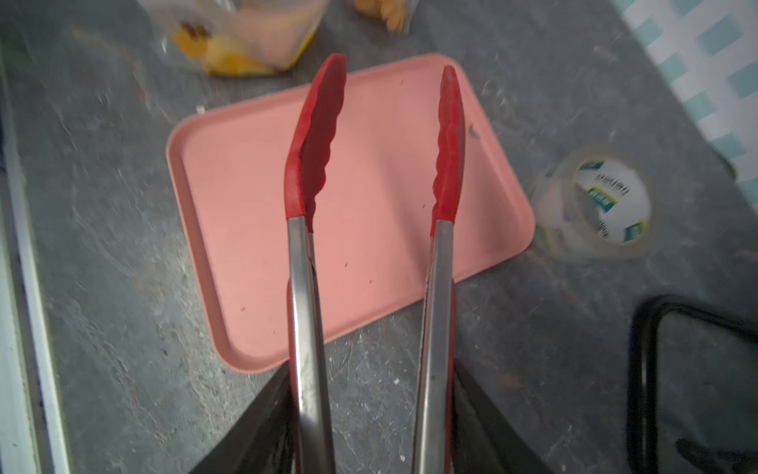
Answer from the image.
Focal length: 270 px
Operator: What vertical correction in the tool frame aligns the tool tip with the tray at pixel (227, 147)? Answer in centimeters.
Robot: 4.0 centimetres up.
Operator: Determine the axial distance between the fingertips and the tray. Answer in centimeters.
Robot: Around 19.6 centimetres.
Operator: From the wrist camera, does the tray show up left or right of the gripper?
Robot: Left.
